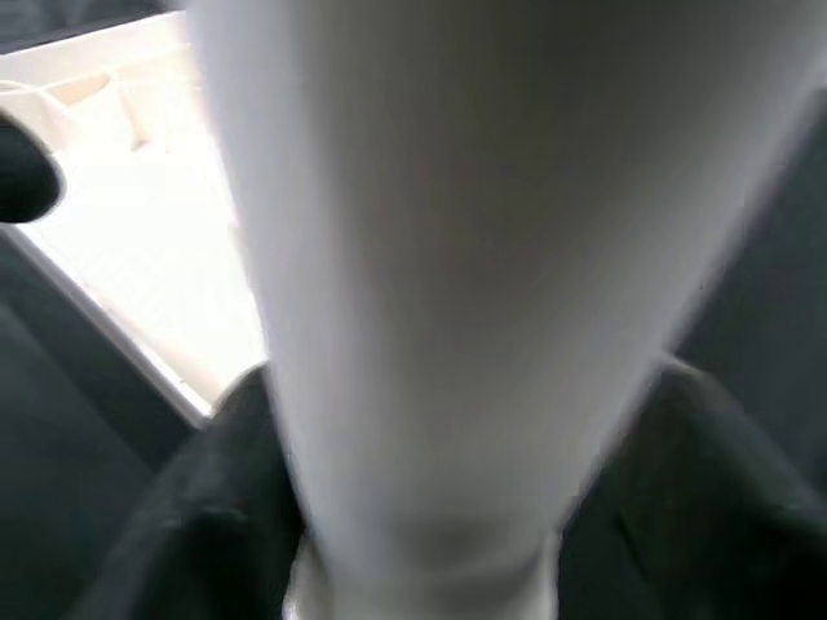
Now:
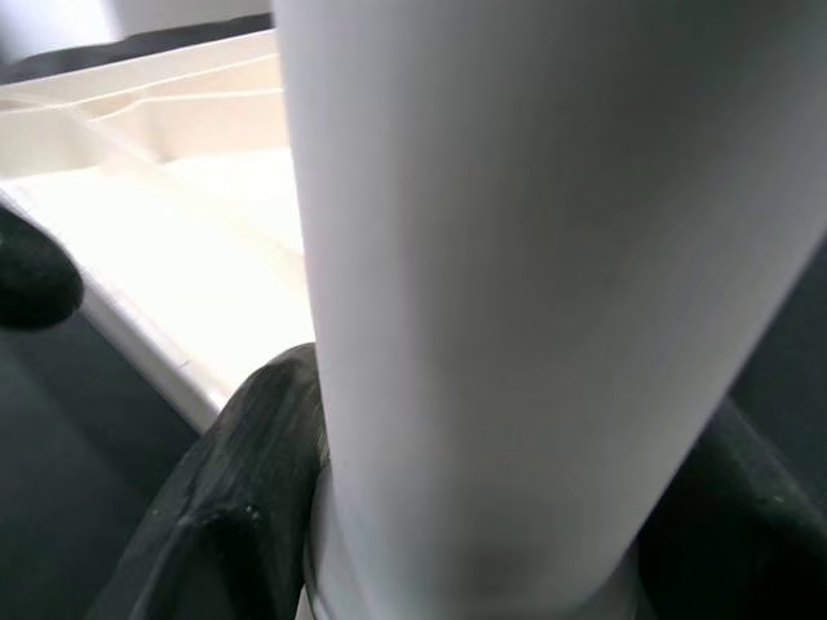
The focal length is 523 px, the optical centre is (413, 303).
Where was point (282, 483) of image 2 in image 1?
on the gripper
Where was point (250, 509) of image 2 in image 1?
on the gripper
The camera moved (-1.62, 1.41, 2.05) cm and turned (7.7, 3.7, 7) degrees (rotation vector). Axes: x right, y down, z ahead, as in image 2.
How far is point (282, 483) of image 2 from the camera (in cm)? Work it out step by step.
In image 1: it moves with the camera, so can't triangulate
Estimated depth: about 6.1 cm
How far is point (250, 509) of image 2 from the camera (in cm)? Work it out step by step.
In image 1: it moves with the camera, so can't triangulate
Estimated depth: about 5.6 cm
